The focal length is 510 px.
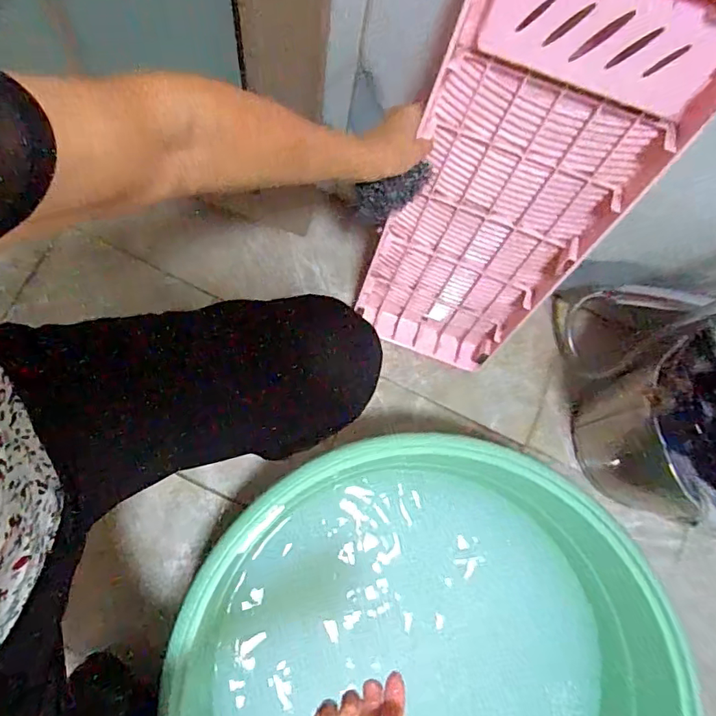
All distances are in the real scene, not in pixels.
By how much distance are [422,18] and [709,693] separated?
3.659ft

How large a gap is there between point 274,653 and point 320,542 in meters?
0.18

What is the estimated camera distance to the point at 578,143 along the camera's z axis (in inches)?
22.35

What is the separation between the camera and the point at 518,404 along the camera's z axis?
964 millimetres

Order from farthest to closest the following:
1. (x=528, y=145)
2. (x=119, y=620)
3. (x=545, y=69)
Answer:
1. (x=119, y=620)
2. (x=528, y=145)
3. (x=545, y=69)

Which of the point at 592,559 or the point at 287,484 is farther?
the point at 592,559

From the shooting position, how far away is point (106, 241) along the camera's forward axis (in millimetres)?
894

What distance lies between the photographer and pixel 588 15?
45.6cm

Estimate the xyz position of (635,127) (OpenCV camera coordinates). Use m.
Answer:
(0.269, -0.226, 0.535)

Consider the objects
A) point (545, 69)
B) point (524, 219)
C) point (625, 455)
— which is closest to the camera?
point (545, 69)

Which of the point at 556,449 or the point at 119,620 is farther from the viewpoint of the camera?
the point at 556,449

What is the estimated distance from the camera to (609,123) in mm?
540

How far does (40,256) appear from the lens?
866 mm

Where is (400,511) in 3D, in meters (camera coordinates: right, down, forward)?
(0.063, 0.242, 0.792)

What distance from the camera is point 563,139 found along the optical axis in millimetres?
570

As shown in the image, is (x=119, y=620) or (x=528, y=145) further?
(x=119, y=620)

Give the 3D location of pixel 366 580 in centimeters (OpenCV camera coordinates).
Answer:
(0.9, 35.1, 78.9)

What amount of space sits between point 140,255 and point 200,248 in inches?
4.46

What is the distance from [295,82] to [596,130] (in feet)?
1.26

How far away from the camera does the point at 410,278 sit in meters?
0.81

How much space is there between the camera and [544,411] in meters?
0.94

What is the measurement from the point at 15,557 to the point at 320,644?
52.5 cm

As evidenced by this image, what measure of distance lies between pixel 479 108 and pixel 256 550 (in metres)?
0.64
